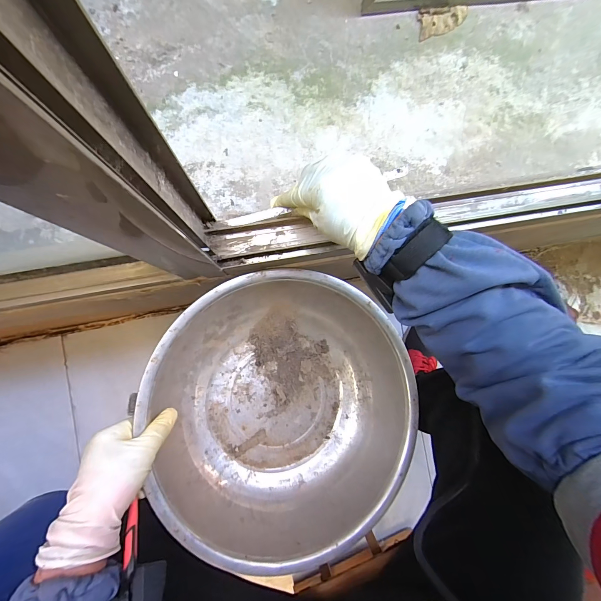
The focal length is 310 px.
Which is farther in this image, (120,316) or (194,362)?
(120,316)

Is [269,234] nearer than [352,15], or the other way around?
[269,234]

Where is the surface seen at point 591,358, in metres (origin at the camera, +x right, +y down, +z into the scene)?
(0.215, 0.043, 0.226)

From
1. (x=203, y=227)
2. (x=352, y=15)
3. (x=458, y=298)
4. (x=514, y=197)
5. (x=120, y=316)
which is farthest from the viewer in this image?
(x=352, y=15)

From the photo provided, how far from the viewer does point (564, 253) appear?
2.570 feet

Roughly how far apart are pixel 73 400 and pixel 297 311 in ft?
1.954

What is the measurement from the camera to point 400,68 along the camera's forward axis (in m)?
0.802

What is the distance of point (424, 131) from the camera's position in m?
0.802

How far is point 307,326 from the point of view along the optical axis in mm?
493

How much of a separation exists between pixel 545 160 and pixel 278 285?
2.888ft

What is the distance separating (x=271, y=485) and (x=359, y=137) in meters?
0.795

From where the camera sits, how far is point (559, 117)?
82.7 cm

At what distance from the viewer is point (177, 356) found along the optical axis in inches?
14.92

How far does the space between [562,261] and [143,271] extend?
93.6cm

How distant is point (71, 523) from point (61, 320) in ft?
1.859

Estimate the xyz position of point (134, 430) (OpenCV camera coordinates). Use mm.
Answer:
(-176, 138, 326)

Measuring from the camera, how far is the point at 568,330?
24.6cm

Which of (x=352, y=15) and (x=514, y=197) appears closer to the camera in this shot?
(x=514, y=197)

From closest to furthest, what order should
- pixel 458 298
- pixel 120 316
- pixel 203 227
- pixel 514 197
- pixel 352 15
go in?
pixel 458 298 < pixel 203 227 < pixel 514 197 < pixel 120 316 < pixel 352 15

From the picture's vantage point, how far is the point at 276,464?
1.488 ft

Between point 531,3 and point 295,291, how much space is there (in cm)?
109.7

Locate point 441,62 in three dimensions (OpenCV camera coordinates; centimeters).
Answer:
(37.6, -63.7, 81.4)

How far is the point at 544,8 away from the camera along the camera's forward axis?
83.8 centimetres
